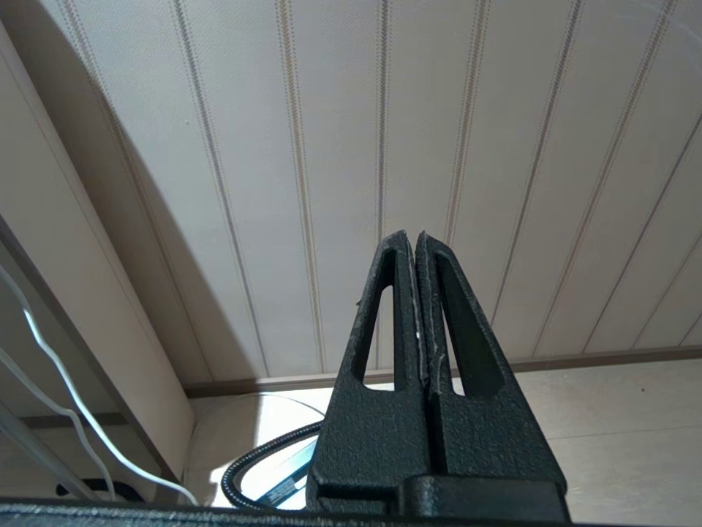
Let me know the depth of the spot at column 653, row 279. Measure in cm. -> Close to 101 centimeters.
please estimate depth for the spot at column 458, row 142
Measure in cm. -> The spot at column 458, row 142 sits about 77 centimeters away.
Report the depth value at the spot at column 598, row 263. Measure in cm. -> Roughly 97 centimeters from the viewpoint.
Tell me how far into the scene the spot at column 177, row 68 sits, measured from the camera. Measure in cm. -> Depth: 67 centimeters.
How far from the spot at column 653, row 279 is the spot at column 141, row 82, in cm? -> About 106 centimeters, straight-line.
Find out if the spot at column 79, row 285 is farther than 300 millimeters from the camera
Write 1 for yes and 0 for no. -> 1
